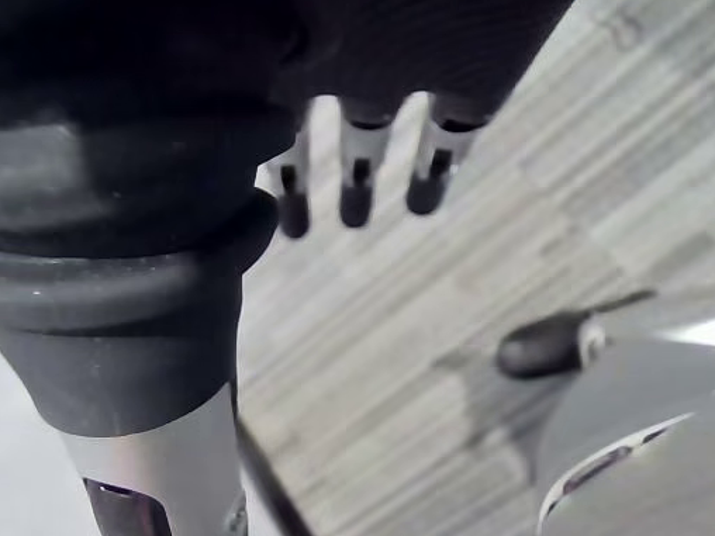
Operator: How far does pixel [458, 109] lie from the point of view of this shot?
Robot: Looks like 12cm.
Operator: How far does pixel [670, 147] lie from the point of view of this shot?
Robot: Looks like 56cm.
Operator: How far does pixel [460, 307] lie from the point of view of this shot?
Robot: Looks like 62cm.
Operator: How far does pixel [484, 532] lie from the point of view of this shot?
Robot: Looks like 57cm.
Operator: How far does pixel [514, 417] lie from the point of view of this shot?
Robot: Looks like 58cm.
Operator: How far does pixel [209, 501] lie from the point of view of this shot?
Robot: Looks like 9cm.
